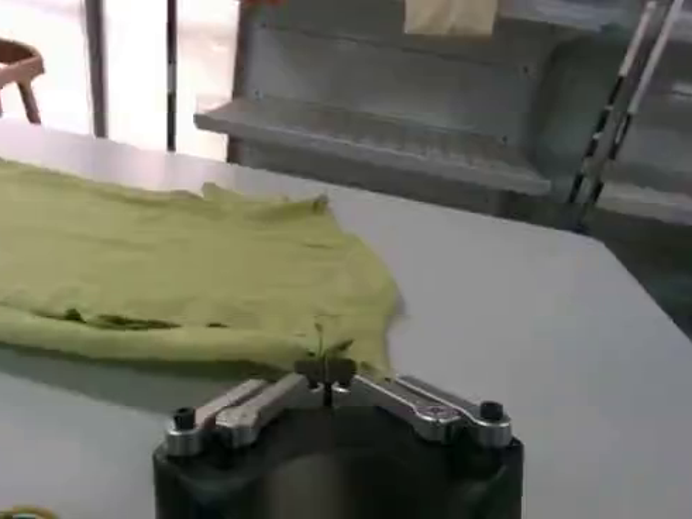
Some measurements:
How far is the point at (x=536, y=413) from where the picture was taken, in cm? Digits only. 31.6
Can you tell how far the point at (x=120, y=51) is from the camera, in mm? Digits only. 1746
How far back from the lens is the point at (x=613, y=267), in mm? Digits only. 574
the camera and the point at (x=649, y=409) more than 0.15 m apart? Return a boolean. true
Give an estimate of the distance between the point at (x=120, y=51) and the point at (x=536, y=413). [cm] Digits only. 196.4
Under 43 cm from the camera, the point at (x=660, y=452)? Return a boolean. true
